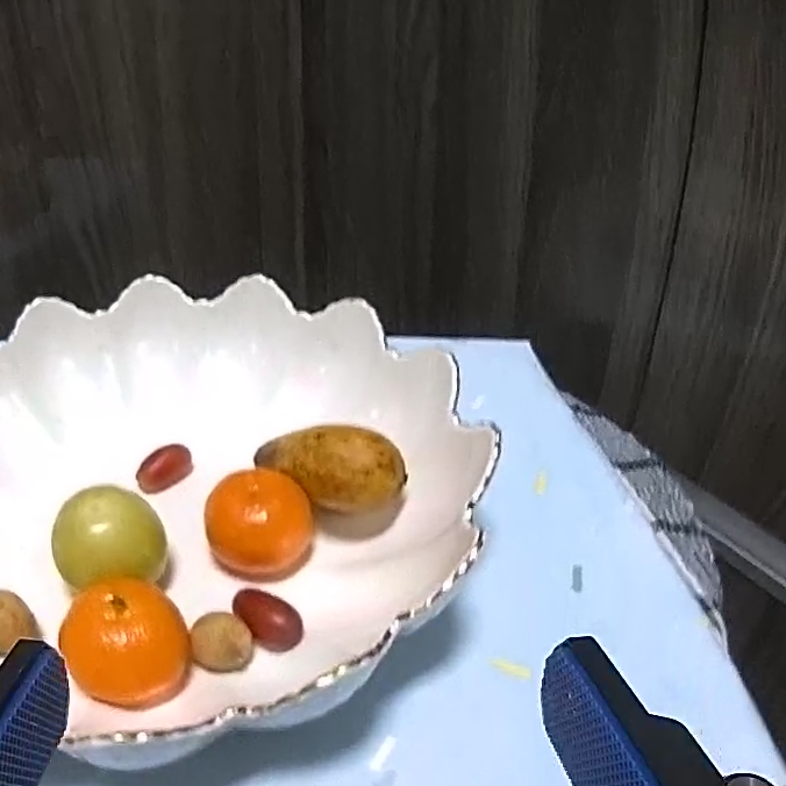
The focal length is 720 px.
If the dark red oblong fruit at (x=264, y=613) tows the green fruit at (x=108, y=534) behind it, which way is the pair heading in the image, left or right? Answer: Right
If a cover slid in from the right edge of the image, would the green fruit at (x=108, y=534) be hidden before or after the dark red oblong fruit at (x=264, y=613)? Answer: After
